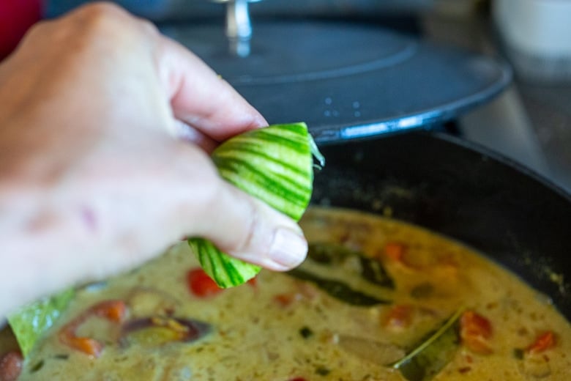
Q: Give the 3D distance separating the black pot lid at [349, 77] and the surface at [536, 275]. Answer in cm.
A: 20.0
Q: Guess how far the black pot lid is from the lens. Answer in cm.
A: 77.9
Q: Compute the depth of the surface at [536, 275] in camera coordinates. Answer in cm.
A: 78.8
